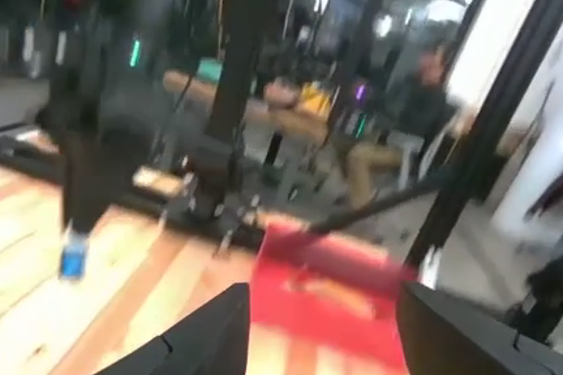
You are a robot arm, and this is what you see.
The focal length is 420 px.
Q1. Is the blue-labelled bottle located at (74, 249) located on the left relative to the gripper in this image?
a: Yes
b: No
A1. a

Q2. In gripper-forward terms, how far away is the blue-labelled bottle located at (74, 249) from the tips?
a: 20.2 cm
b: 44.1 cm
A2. a

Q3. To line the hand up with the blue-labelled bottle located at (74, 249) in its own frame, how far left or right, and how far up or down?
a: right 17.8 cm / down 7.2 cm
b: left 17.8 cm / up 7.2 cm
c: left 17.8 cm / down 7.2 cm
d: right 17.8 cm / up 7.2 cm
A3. c

